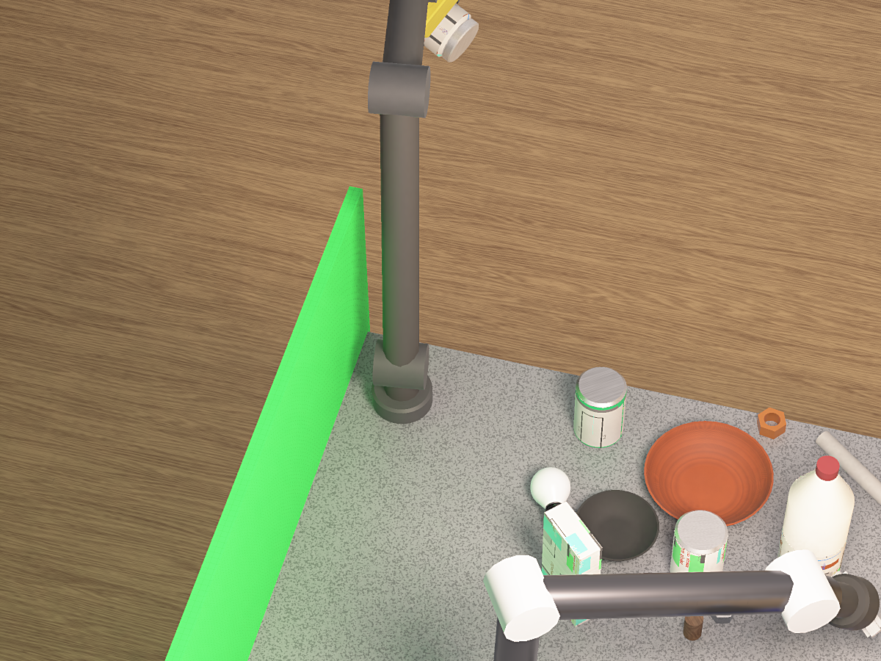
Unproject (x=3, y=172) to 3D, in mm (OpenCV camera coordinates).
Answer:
(-914, -329, 5208)

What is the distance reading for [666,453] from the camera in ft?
11.966

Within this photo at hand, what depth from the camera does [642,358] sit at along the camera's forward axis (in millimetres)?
4892

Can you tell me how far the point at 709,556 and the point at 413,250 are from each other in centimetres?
59.0

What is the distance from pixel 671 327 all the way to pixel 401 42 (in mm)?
1727

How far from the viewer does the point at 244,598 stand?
3.369 m

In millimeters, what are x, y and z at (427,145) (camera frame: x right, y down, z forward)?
(-27, -390, 5245)

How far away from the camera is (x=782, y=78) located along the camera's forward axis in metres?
5.352

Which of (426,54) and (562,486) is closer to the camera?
(562,486)

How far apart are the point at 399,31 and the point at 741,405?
5.553 ft

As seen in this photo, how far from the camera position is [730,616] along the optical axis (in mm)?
3480

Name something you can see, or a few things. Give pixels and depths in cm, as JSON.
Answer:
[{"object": "bulb", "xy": [550, 488], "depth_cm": 357.3}, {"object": "bowl", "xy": [709, 471], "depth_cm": 364.7}]

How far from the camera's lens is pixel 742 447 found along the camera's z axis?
11.969 feet

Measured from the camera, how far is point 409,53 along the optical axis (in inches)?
130.68

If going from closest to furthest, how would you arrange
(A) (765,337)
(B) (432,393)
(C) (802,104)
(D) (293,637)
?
(D) (293,637) < (B) (432,393) < (A) (765,337) < (C) (802,104)

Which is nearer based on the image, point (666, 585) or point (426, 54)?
point (666, 585)

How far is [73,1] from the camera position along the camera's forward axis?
5517 mm

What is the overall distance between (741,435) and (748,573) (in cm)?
52.4
